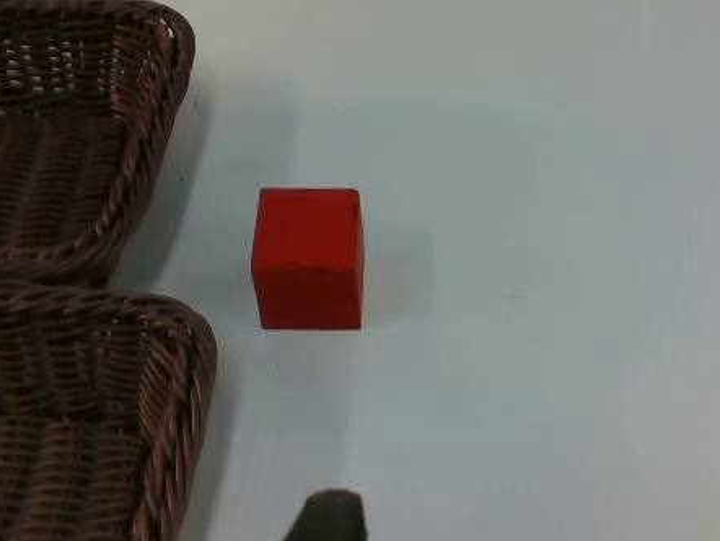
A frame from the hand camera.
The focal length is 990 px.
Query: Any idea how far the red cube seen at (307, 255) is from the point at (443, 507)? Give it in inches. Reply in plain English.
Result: The 3D distance between the red cube seen at (307, 255) and the point at (443, 507) comes to 5.0 in.
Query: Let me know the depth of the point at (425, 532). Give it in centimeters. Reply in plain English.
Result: In camera coordinates, the point at (425, 532) has a depth of 41.1 cm.
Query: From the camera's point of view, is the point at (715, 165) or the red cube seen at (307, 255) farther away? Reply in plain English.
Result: Between the red cube seen at (307, 255) and the point at (715, 165), the one lying at greater depth is the point at (715, 165).
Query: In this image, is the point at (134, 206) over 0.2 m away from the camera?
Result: Yes.
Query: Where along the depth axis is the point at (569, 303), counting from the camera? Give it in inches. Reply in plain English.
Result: Measured from the camera, the point at (569, 303) is 19.2 in away.
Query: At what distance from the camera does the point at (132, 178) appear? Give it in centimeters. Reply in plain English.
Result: From the lens, the point at (132, 178) is about 46.2 cm away.
